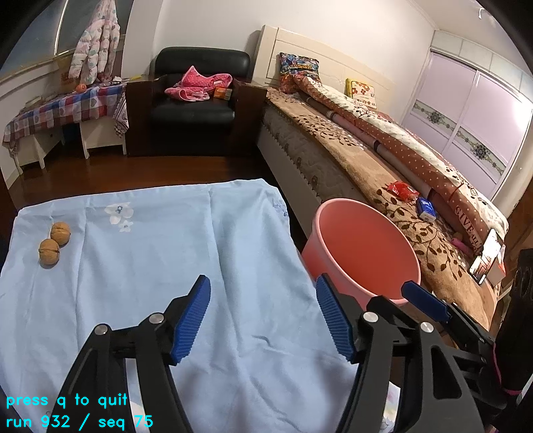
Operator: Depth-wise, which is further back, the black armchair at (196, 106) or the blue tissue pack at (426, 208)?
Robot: The black armchair.
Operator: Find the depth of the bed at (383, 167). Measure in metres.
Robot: About 0.643 metres.
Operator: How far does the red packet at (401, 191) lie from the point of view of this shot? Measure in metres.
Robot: About 0.498 metres.
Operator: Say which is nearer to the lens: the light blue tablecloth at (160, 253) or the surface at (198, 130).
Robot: The light blue tablecloth at (160, 253).
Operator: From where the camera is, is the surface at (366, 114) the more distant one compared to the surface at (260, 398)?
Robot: Yes.
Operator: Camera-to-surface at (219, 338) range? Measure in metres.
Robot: About 0.188 metres.
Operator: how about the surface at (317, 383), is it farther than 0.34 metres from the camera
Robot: No.
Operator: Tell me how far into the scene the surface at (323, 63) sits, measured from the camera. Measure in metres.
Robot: About 1.450 metres.
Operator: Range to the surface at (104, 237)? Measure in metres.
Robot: About 0.222 metres.
